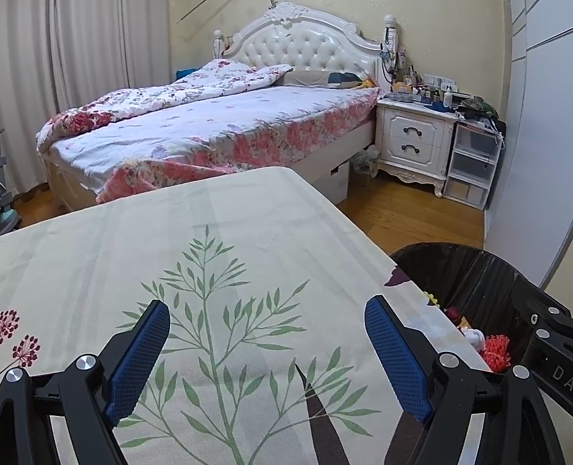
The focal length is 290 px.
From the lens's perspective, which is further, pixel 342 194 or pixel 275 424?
pixel 342 194

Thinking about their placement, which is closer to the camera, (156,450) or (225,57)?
(156,450)

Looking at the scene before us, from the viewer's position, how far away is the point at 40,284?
24.2 cm

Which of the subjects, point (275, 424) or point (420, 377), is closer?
point (420, 377)

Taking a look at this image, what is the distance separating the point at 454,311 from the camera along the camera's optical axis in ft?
1.227

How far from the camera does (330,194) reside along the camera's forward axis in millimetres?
1503

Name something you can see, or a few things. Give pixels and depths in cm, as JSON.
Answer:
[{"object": "tabletop", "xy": [217, 251], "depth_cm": 29.8}]

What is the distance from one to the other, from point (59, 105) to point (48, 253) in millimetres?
2610

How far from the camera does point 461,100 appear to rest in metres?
1.493

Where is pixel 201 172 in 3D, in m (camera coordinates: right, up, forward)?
(-0.211, 0.149, 0.677)

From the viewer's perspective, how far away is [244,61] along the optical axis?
239.1 cm

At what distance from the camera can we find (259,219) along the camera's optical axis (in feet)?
1.143

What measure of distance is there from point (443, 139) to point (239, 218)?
164.7 cm

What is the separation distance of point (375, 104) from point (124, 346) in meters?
1.840

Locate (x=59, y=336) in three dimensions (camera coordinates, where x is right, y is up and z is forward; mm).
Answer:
(-210, -99, 190)

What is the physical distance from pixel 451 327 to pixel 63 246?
46.5 cm

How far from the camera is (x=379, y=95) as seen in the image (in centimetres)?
164.5

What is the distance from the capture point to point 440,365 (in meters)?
0.068
